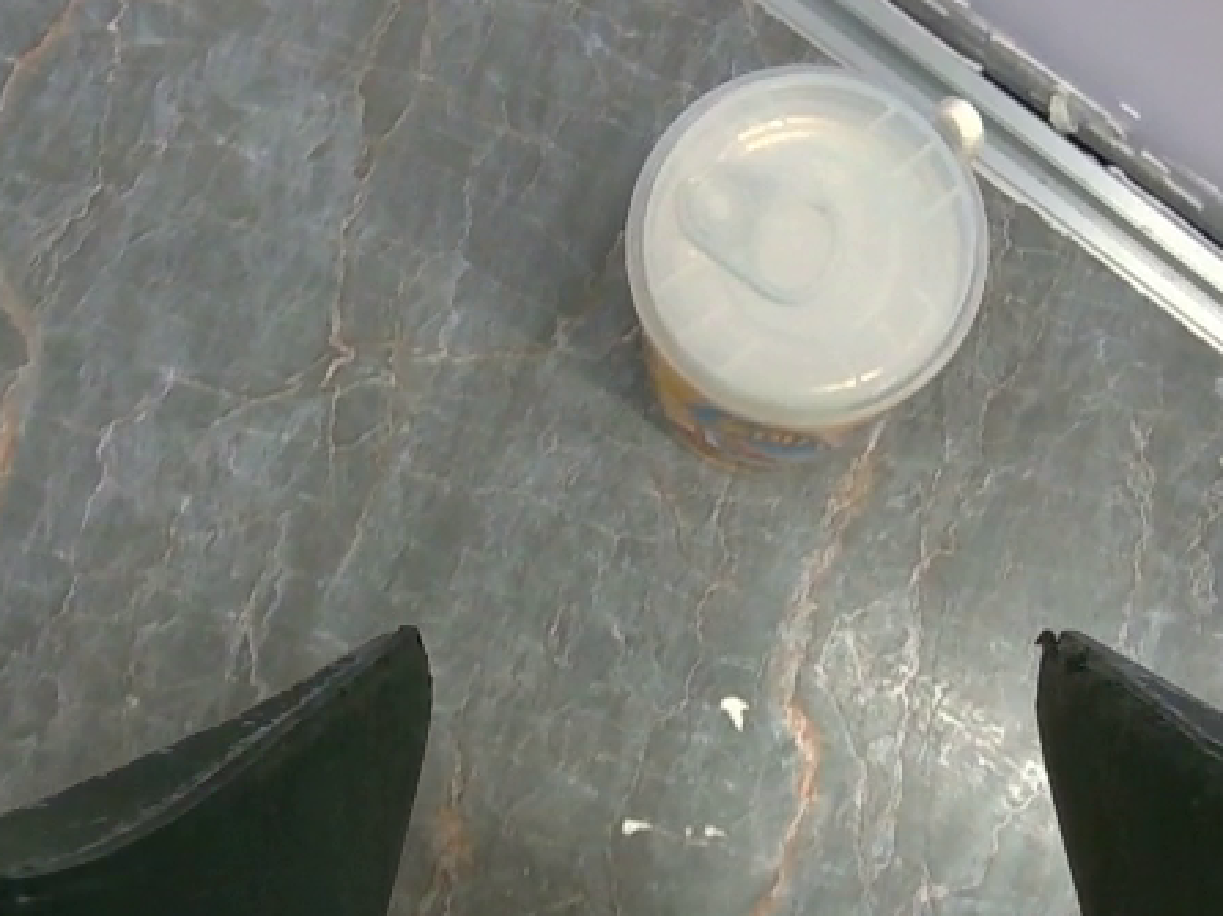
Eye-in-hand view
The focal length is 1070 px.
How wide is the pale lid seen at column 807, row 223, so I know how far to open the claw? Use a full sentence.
To grasp the pale lid seen at column 807, row 223, the gripper must open about 6.4 cm.
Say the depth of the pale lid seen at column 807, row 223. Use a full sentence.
The distance from the camera to the pale lid seen at column 807, row 223 comes out to 19.3 cm.
